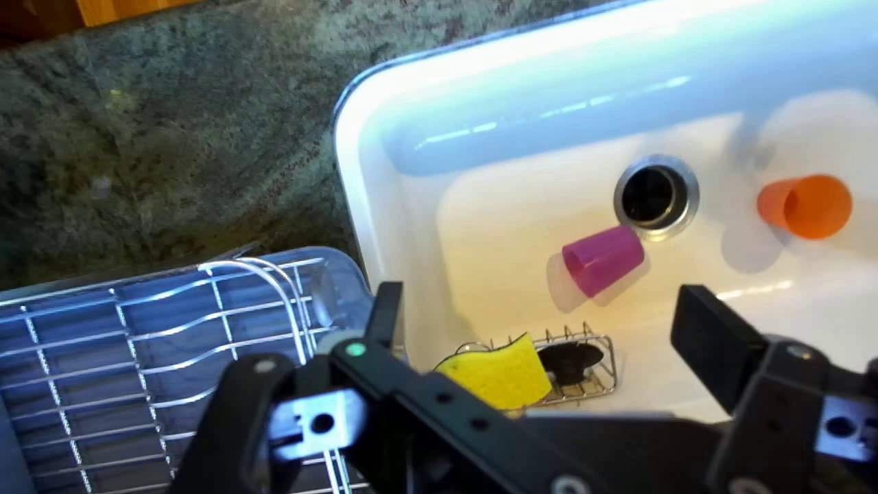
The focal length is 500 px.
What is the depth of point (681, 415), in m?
0.517
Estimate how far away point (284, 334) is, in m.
0.435
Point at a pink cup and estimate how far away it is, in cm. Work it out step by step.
Location: (605, 254)
Edges: (571, 276), (634, 233)
Apparent size = √((634 − 571)² + (276 − 233)²) = 76 px
Physical size ≈ 9.4 cm
Depth = focal length × physical size / apparent size = 500 × 9.4 / 76 = 61.8 cm
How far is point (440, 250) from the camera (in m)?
0.673
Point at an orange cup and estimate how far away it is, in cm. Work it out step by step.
Location: (806, 203)
Edges: (800, 177), (810, 238)
Apparent size = √((810 − 800)² + (238 − 177)²) = 62 px
Physical size ≈ 7.3 cm
Depth = focal length × physical size / apparent size = 500 × 7.3 / 62 = 58.9 cm
